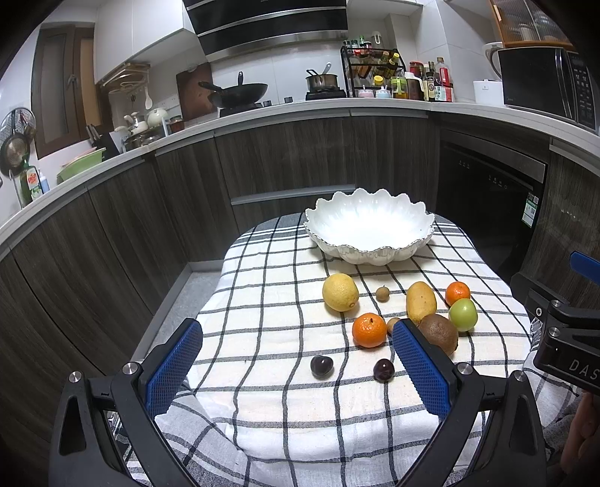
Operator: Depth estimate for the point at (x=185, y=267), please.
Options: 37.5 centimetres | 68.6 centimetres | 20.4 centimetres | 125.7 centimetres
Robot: 125.7 centimetres
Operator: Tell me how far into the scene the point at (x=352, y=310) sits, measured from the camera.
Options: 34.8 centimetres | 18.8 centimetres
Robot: 34.8 centimetres
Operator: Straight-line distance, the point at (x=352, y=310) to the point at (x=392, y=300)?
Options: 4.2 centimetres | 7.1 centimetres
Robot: 7.1 centimetres
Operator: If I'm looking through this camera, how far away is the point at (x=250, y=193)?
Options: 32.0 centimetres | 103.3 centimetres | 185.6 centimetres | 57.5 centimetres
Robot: 103.3 centimetres
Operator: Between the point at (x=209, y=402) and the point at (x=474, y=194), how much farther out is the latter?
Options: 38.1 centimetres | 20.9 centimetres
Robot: 38.1 centimetres
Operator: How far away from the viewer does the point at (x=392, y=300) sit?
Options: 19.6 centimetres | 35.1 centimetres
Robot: 35.1 centimetres
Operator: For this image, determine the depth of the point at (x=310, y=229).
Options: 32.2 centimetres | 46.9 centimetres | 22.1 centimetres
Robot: 46.9 centimetres
